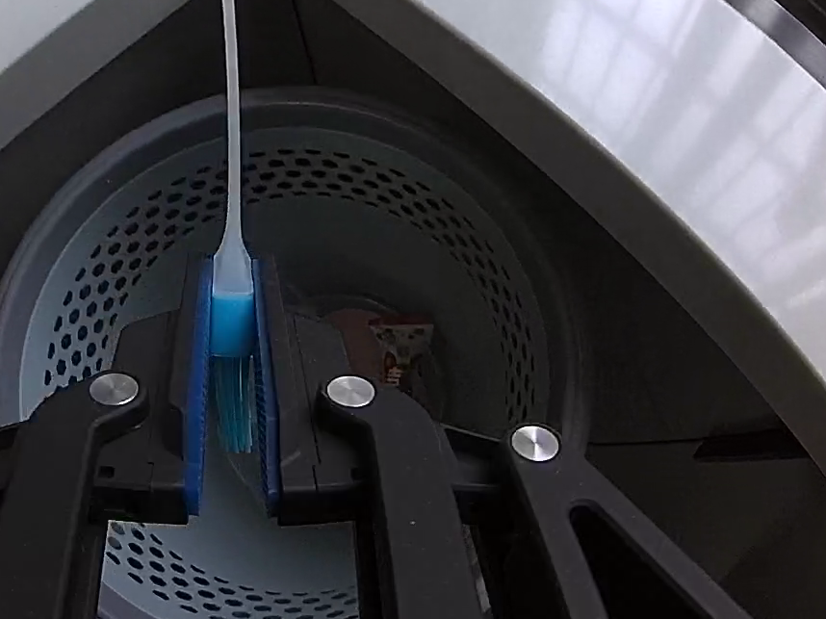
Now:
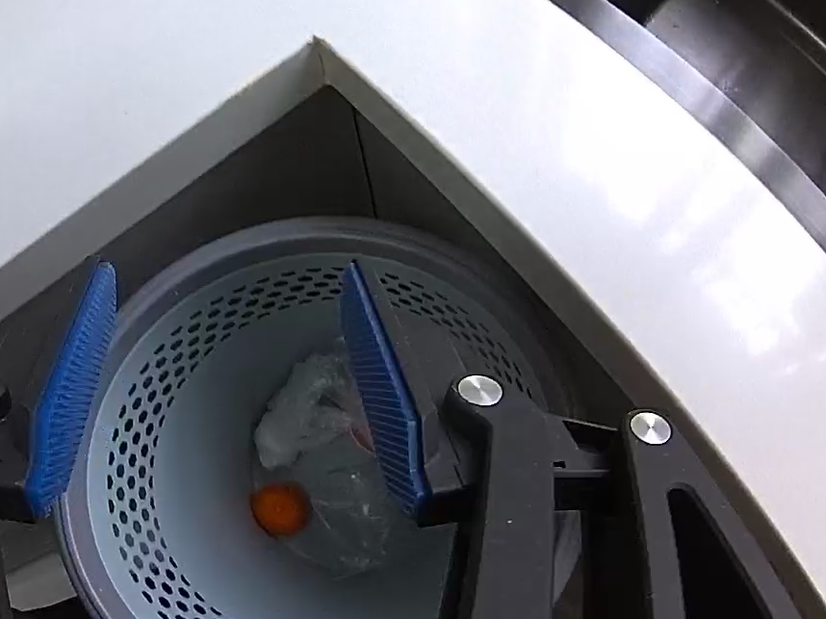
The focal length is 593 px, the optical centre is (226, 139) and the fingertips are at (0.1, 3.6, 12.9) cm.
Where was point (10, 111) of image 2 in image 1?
out of view
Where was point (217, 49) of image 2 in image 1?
out of view
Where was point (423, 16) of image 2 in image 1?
out of view
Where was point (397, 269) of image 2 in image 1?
[348, 143]
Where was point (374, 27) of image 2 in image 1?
out of view
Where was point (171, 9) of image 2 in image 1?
out of view
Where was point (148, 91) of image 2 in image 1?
out of view
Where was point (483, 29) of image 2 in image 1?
out of view
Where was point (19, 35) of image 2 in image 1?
out of view
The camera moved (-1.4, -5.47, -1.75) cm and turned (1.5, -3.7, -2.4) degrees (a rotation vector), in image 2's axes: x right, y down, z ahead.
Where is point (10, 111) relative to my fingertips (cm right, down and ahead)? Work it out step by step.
Match in image 1: out of view, so can't triangulate
Estimated depth ≈ 30.4 cm
Right of the camera ≈ -11.7 cm
Down from the camera ≈ -1.5 cm
Offset = (right, down, depth) - fingertips = (-11.7, -1.5, 30.4) - (0.1, 3.6, 12.9) = (-11.8, -5.1, 17.5) cm
Between the fingers? no
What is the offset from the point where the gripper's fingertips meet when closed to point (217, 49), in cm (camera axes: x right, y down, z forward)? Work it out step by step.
Match in image 1: out of view, so can't triangulate
Estimated depth ≈ 28.1 cm
Right of the camera = (x - centre x) × depth / focal length = (217 - 226) × 28.1 / 593 = -0.4 cm
Down from the camera = (y - centre y) × depth / focal length = (49 - 139) × 28.1 / 593 = -4.3 cm
Offset = (right, down, depth) - fingertips = (-0.4, -4.3, 28.1) - (0.1, 3.6, 12.9) = (-0.5, -7.9, 15.2) cm
Between the fingers? no
